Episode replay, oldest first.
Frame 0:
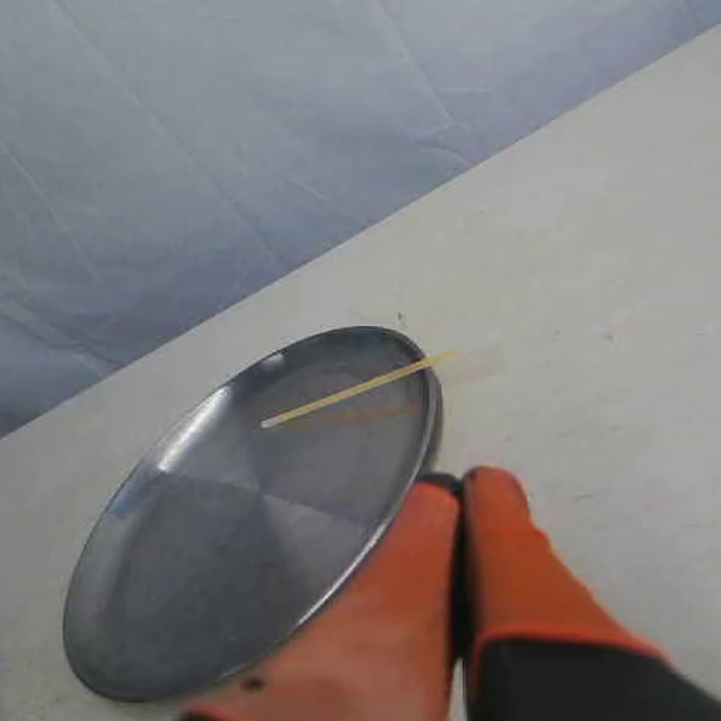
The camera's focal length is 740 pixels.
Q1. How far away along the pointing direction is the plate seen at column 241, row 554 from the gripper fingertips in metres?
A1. 0.253 m

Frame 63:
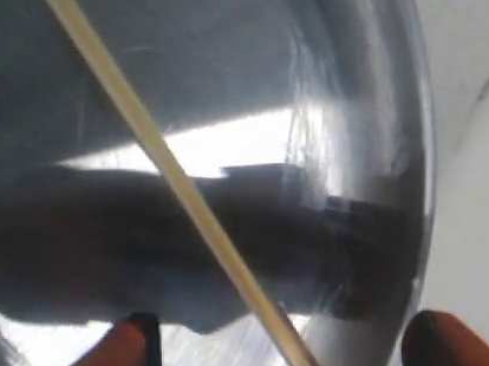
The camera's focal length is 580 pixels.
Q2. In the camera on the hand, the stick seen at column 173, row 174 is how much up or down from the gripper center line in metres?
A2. up 0.030 m

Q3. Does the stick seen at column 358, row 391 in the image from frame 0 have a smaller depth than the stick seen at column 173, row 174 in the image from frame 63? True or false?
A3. false

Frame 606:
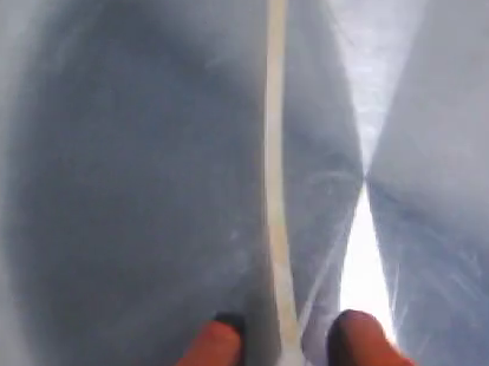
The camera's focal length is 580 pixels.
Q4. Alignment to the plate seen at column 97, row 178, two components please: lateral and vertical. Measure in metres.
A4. left 0.060 m; up 0.015 m

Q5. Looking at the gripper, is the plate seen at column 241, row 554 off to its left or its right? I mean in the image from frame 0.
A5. left

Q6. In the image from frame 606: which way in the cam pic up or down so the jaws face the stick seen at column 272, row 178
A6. up

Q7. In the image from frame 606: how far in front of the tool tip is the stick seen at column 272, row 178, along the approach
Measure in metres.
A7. 0.074 m

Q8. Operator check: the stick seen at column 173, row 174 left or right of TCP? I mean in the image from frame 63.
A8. left

